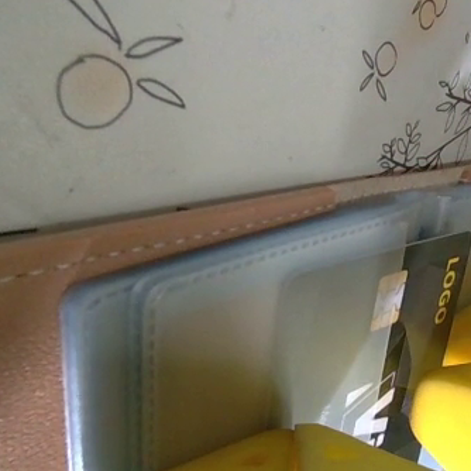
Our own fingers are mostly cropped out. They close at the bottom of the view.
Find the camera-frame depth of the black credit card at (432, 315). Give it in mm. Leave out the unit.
118
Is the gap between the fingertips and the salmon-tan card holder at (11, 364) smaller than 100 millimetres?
Yes
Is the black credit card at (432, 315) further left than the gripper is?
No
